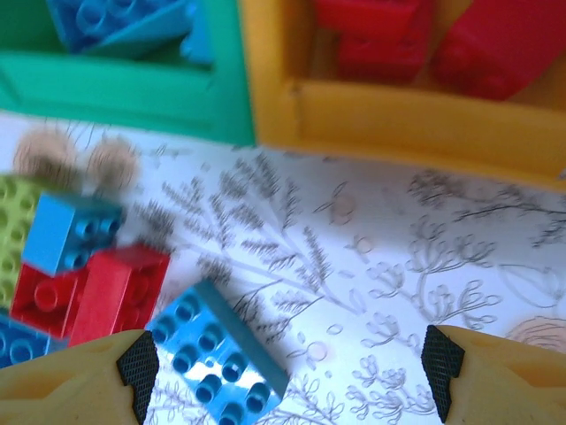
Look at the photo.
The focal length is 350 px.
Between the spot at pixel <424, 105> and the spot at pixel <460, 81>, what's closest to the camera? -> the spot at pixel <424, 105>
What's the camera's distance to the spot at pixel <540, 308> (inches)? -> 5.6 inches
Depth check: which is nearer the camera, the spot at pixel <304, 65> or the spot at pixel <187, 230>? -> the spot at pixel <304, 65>
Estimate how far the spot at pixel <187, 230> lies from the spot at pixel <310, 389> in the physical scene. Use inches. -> 3.8 inches
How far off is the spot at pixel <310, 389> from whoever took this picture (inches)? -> 6.4 inches
